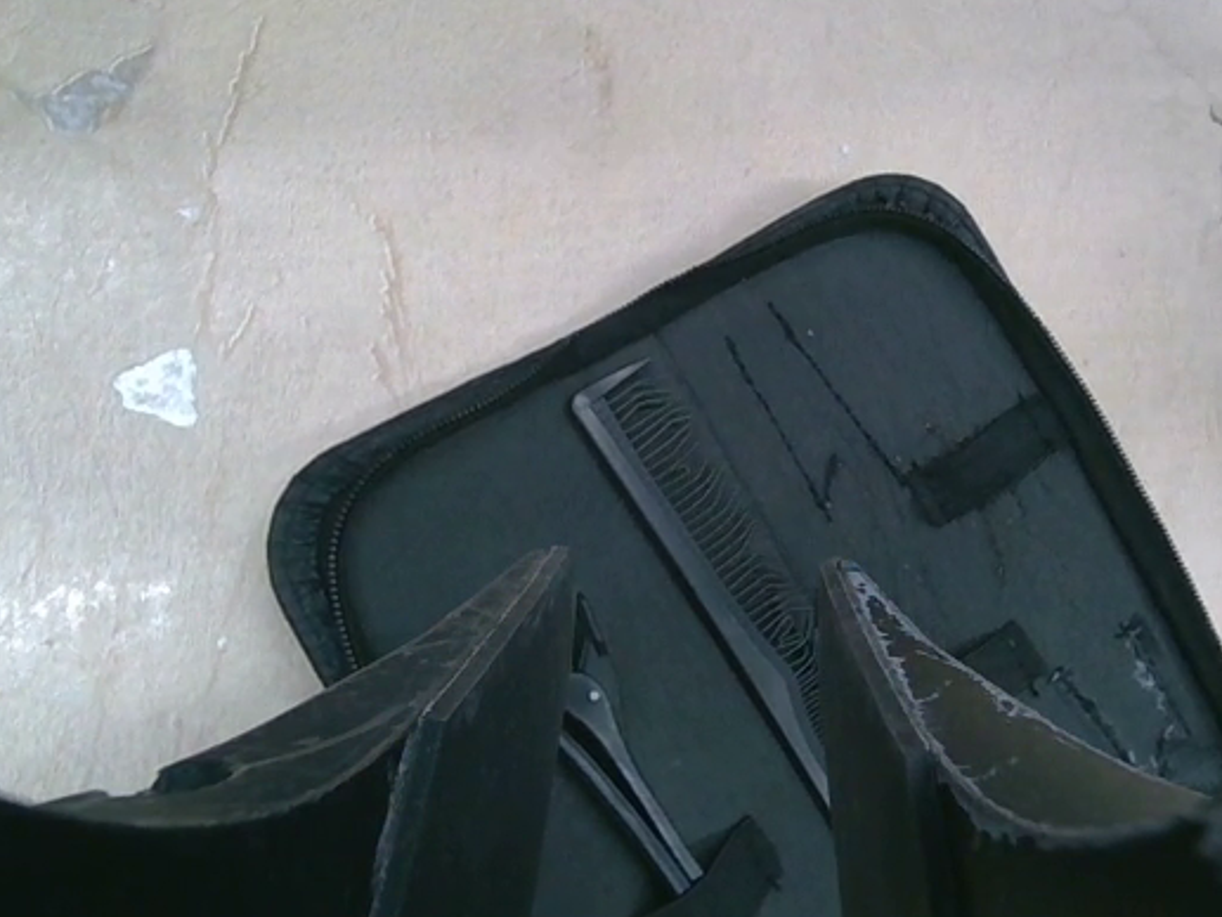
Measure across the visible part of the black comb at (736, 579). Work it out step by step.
Physical size ~ 2.5 cm
Edge pixels: (695, 606), (779, 553)
Apparent size = sqrt((779 - 695)**2 + (606 - 553)**2) = 99 px
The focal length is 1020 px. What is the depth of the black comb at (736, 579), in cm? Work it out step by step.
Distance from the camera = focal length * physical size / apparent size = 1020 * 2.5 / 99 = 25.8 cm
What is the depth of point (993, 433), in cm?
28.7
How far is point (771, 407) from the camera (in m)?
0.265
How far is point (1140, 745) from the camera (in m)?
0.277
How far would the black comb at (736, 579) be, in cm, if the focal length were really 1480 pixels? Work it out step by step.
Distance from the camera = focal length * physical size / apparent size = 1480 * 2.5 / 99 = 37.4 cm
